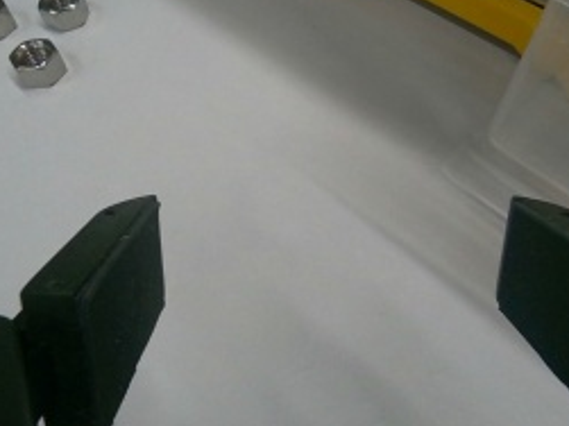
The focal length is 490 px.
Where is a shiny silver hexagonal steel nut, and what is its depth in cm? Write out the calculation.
Position in the image: (64, 7)
Endpoints: (39, 9), (87, 9)
Size in pixels = 87 - 39 = 48 px
Actual size ≈ 2.3 cm
Distance from the camera = focal length × actual size / size in pixels = 490 × 2.3 / 48 = 23.5 cm
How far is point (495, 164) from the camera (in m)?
0.20
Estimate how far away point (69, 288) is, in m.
0.07
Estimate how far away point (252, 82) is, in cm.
22.9
